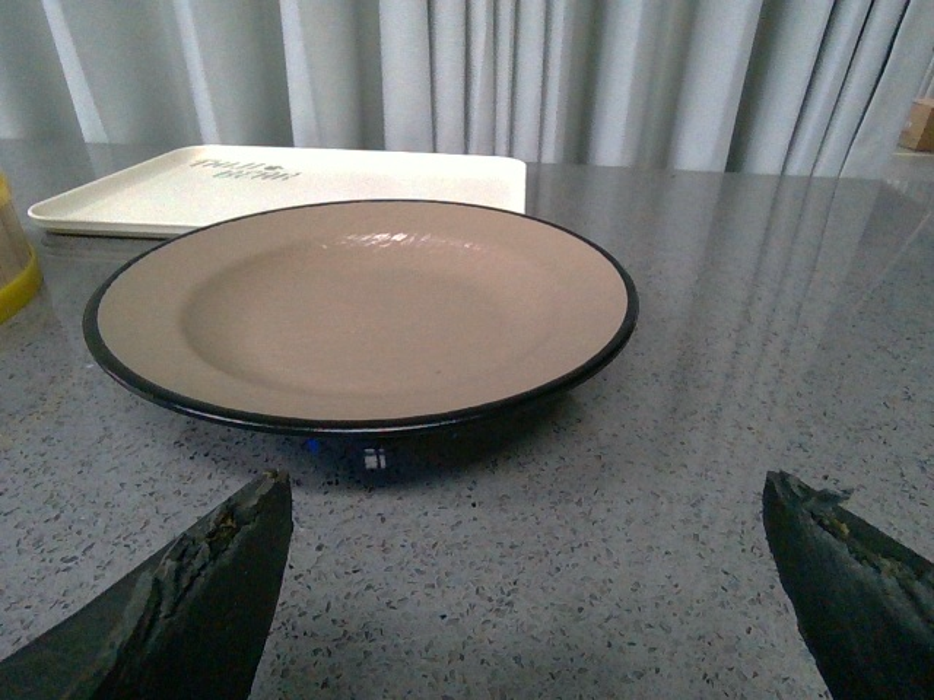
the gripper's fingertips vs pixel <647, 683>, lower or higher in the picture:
higher
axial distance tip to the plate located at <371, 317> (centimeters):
17.6
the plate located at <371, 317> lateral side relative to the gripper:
left
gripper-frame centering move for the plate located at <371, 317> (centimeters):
left 5.5 / down 5.4
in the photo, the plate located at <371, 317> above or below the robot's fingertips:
above
